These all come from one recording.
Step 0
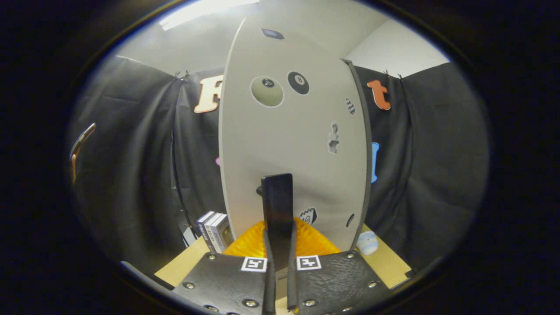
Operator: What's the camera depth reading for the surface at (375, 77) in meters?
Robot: 0.825
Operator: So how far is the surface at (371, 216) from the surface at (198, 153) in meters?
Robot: 1.471
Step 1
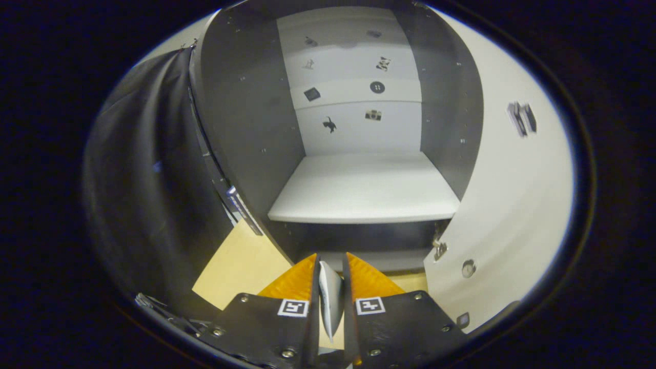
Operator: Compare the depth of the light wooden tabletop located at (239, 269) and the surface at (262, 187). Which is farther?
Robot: light wooden tabletop located at (239, 269)
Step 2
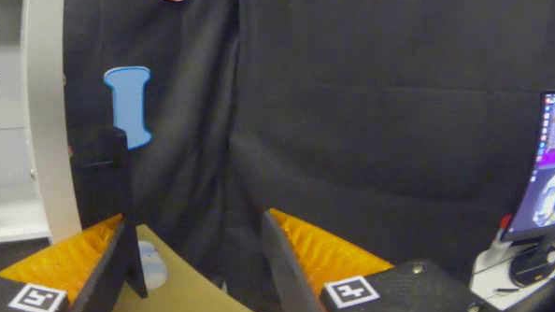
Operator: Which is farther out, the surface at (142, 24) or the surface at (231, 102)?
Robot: surface at (231, 102)
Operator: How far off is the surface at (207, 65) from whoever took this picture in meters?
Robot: 1.197
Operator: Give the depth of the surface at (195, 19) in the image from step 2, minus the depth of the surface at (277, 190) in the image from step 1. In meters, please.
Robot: 0.772
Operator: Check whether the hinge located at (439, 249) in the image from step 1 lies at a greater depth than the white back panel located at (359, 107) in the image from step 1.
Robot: nope
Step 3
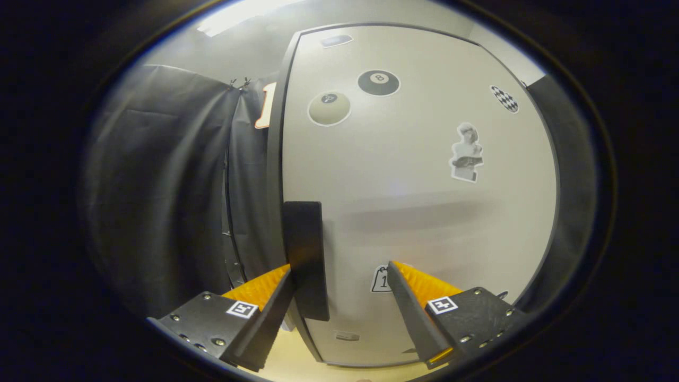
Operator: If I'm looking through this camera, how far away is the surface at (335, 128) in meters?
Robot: 0.146
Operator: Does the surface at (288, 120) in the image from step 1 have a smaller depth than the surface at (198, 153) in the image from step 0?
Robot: yep
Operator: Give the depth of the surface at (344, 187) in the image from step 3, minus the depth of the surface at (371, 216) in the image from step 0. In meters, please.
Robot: -0.866
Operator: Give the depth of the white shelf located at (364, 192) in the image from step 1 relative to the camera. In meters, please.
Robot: 0.318
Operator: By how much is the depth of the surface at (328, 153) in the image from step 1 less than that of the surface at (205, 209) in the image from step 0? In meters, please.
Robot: 0.315
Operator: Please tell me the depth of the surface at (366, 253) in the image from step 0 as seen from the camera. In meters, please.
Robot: 0.526
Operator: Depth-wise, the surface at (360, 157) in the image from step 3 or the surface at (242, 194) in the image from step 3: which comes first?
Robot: surface at (360, 157) in the image from step 3
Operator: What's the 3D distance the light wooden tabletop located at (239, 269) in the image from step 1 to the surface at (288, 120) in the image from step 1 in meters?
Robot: 0.637
